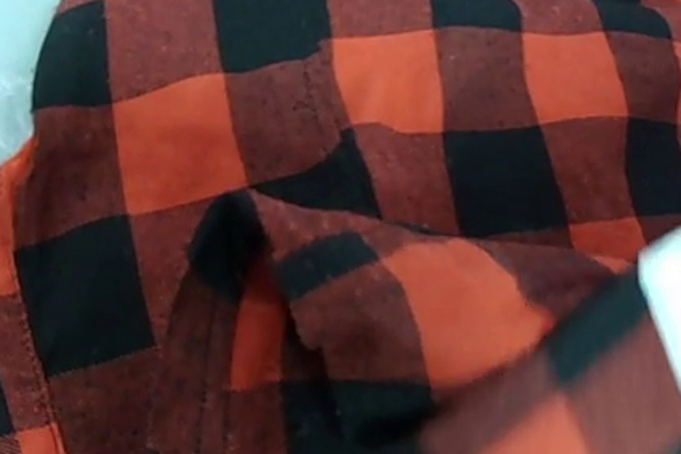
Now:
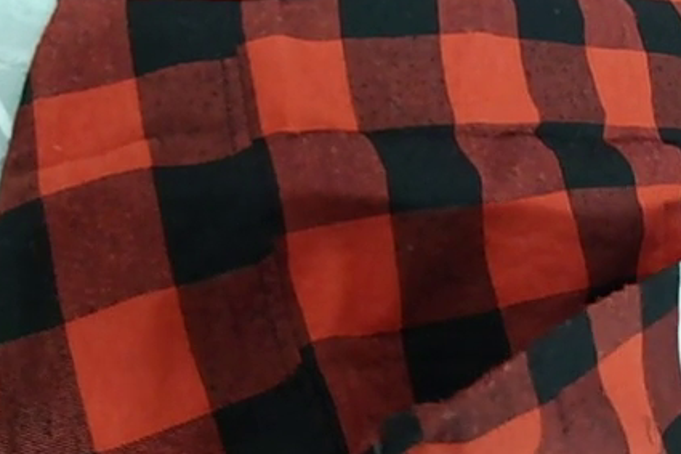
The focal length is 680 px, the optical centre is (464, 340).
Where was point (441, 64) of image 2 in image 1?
out of view
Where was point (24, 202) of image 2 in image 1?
[87, 2]
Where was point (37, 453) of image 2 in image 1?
[68, 214]
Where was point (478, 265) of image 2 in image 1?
[518, 84]
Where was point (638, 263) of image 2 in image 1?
[678, 112]
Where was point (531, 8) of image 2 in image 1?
out of view
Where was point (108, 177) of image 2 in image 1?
out of view
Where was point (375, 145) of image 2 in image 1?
out of view
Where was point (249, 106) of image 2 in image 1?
out of view
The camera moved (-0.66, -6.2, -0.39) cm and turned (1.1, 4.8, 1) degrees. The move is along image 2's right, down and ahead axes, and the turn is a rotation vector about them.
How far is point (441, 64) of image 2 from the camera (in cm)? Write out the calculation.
In image 1: out of view, so can't triangulate
Depth ≈ 24.9 cm
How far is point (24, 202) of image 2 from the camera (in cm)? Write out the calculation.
In image 1: (87, 2)
Lens distortion: too large to triangulate
Depth ≈ 16.6 cm
